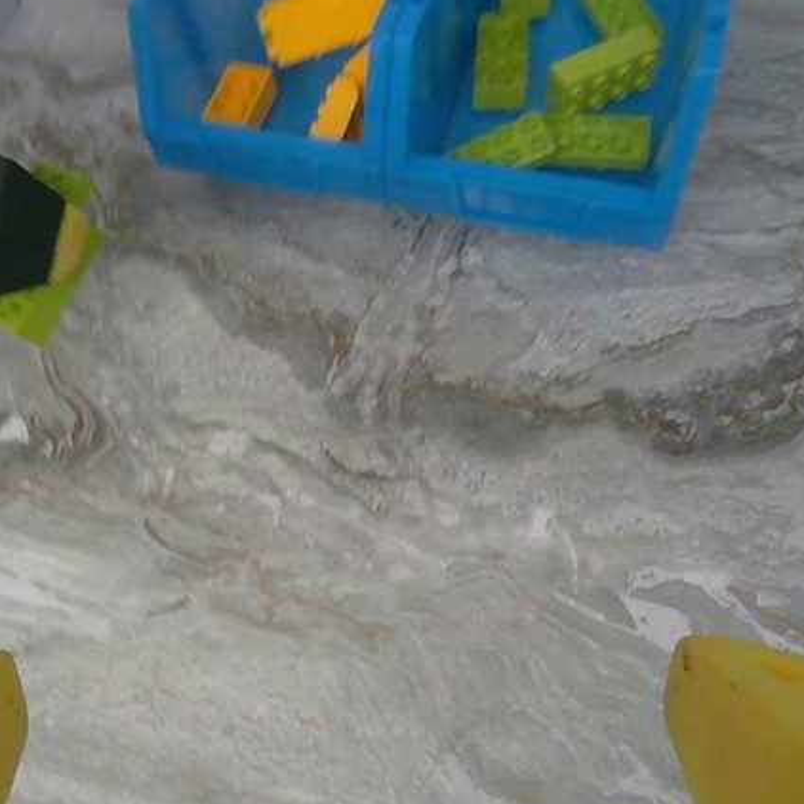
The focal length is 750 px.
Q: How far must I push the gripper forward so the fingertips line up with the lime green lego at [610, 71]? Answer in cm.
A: 41.4 centimetres.
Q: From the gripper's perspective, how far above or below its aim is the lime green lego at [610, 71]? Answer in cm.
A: 6.0 centimetres up.
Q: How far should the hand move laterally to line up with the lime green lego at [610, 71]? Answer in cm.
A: 16.5 centimetres to the right.
